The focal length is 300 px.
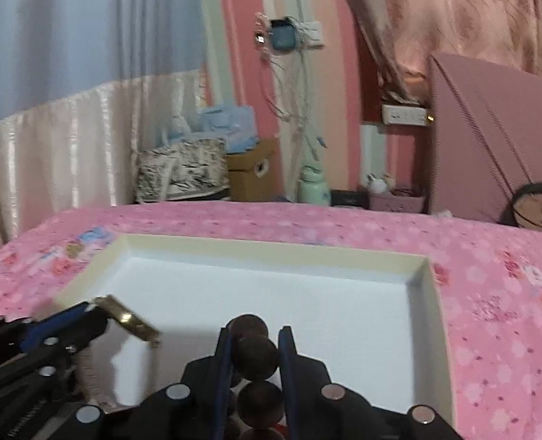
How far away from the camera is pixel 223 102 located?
41.41 inches

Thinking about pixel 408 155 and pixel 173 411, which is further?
pixel 408 155

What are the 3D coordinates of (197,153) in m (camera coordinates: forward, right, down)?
(0.730, -0.183, -0.172)

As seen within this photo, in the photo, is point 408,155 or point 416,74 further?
point 408,155

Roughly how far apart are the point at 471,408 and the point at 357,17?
1004 millimetres

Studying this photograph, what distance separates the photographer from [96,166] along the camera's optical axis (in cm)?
57.6

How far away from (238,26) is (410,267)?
1003 millimetres

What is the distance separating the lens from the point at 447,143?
0.77 metres

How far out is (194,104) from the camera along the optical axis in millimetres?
1049

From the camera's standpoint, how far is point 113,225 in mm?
396

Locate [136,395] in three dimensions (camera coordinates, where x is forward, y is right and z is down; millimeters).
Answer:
(173, -97, 125)

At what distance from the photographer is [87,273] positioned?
268 mm

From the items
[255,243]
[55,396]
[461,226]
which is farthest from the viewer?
[461,226]

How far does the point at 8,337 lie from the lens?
0.12 m

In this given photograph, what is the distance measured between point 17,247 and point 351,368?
21.70 inches

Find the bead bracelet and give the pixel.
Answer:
(257,395)

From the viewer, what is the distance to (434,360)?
16.5 cm

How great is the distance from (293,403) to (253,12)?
1109 mm
